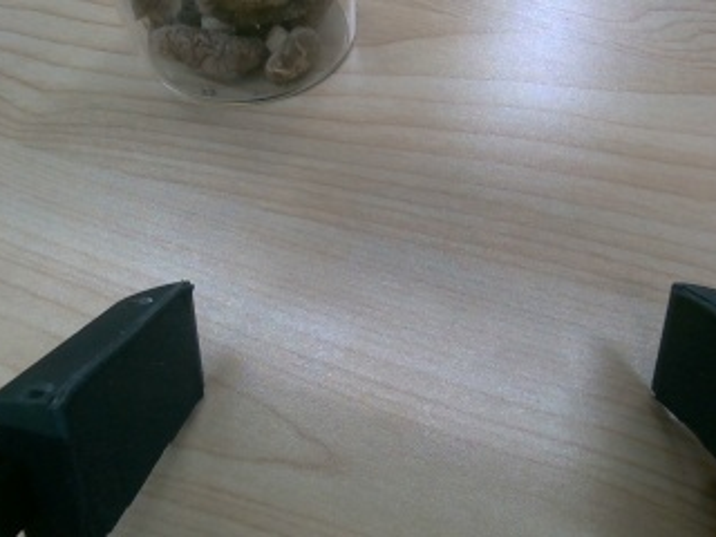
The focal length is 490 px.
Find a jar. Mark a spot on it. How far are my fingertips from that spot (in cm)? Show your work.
Where the fingertips would meet: at (424, 296), depth ≈ 11.2 cm
Jar: at (233, 50), depth ≈ 12.2 cm
Forward = object depth - fingertip depth = 12.2 - 11.2 = 1.0 cm
Right of the fingertips ≈ -4.7 cm
Down from the fingertips ≈ -6.1 cm
Straight-line distance = √(forward² + right² + down²) = √(1.0² + (-4.7)² + (-6.1)²) = 7.8 cm
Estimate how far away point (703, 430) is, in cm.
7.4
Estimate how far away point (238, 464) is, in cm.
9.0
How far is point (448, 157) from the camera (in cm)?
12.6
